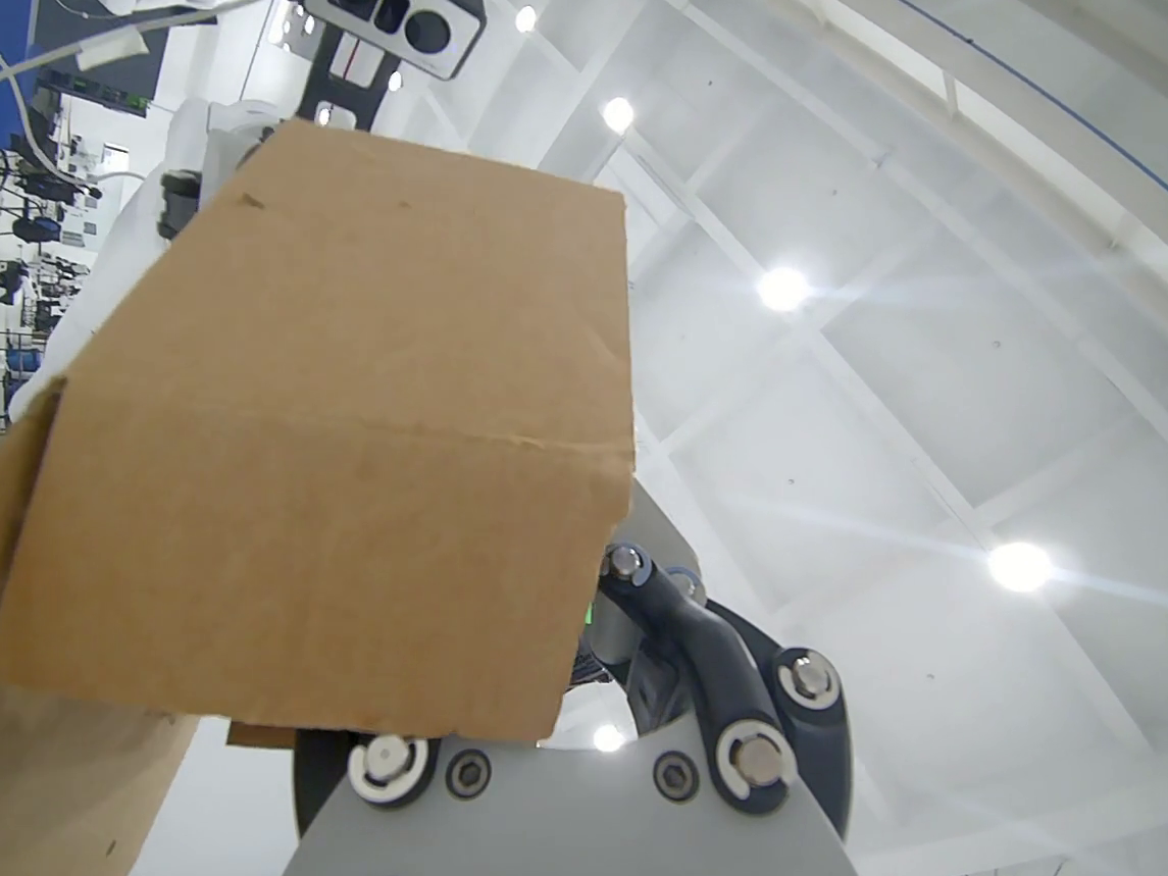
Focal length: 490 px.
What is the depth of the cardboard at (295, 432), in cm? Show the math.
Real span ≈ 7.8 cm
Endpoints: (66, 383), (628, 503)
Apparent span = √((628 - 66)² + (503 - 383)²) = 575 px
Distance = focal length · real span / apparent span = 490 · 7.8 / 575 = 6.6 cm
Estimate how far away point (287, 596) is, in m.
0.062
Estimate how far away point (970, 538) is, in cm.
393.6
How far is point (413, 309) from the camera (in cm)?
8.2
